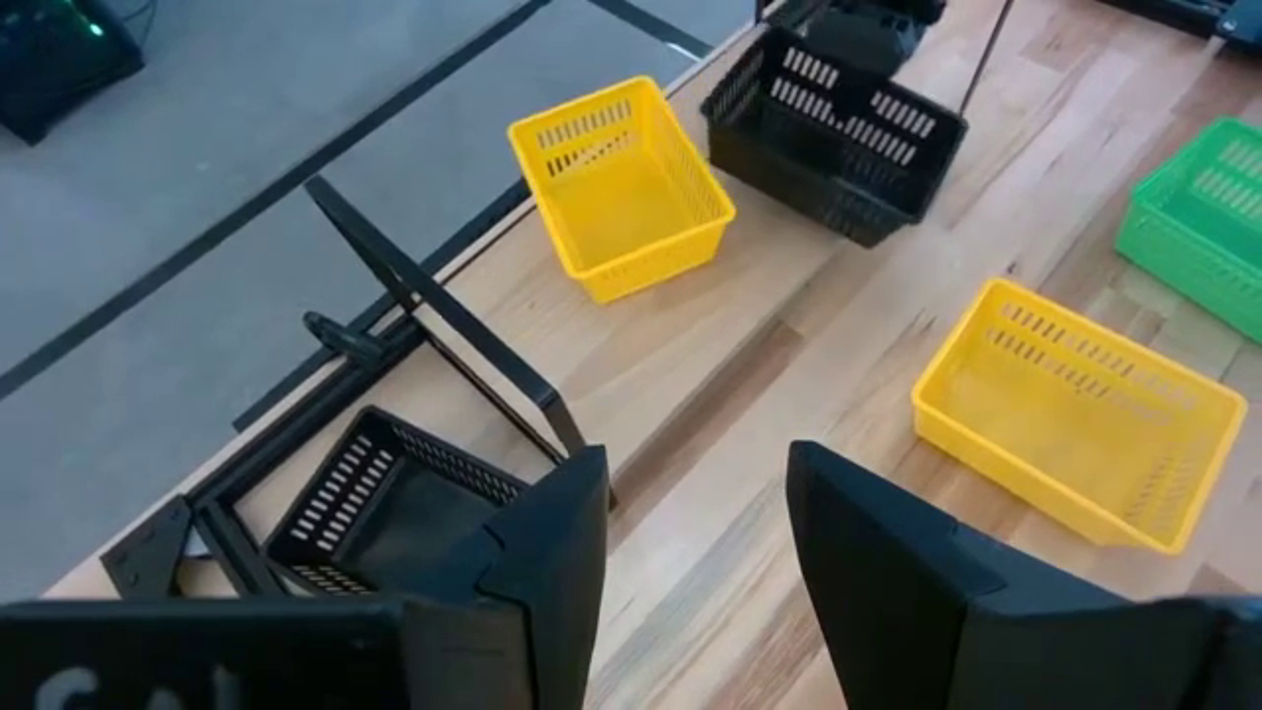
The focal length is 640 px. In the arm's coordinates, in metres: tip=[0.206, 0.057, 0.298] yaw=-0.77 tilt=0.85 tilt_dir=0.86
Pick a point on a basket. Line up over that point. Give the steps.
Basket: pixel (839, 137)
Spot straight below the gripper: (692, 643)
Offset right in the picture ≈ 0.125 m
Offset up in the picture ≈ 0.342 m
Picture right, in the arm's axes = (cos(yaw), sin(yaw)) = (cos(-0.77), sin(-0.77)) = (0.718, -0.696)
Picture up, in the arm's axes = (-sin(yaw), cos(yaw)) = (0.696, 0.718)
Move = offset right × picture right + offset up × picture up = 0.125 × (0.718, -0.696) + 0.342 × (0.696, 0.718) = (0.328, 0.159) m
Goal = tip + move = (0.206, 0.057) + (0.328, 0.159) = (0.534, 0.216) m
Distance to move = √(0.328² + 0.159²) = 0.365 m
Lined up before the move (within 0.02 m)? 0.365 ≥ 0.02, so no
